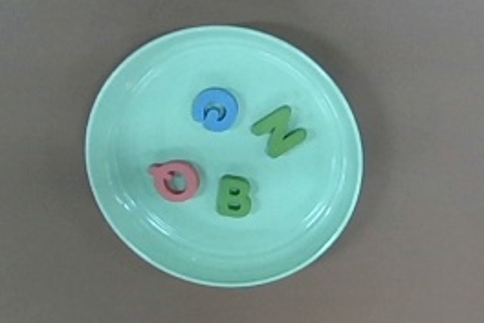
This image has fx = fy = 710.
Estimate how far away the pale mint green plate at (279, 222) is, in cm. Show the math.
Real span ≈ 19.7 cm
Opposite edges: (87, 155), (362, 155)
Span in the image = 362 − 87 = 275 px
Depth = focal length × real span ÷ span in the image = 710 × 19.7 ÷ 275 = 50.9 cm
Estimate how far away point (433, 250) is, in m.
0.563
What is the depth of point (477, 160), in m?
0.537
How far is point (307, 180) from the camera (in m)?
0.537
